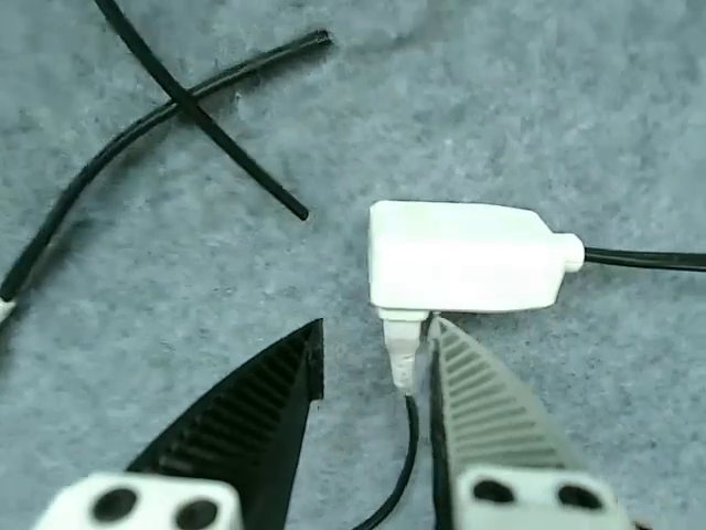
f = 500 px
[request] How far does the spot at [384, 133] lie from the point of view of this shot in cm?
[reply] 13.4 centimetres
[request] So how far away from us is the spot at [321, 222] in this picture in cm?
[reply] 14.7 centimetres
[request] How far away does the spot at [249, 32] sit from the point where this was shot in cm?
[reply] 12.2 centimetres
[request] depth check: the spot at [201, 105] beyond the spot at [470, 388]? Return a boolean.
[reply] true
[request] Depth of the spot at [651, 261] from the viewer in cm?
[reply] 14.4 centimetres
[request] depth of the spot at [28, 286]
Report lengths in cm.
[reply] 15.7 centimetres
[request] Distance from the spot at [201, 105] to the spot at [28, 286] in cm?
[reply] 8.3 centimetres
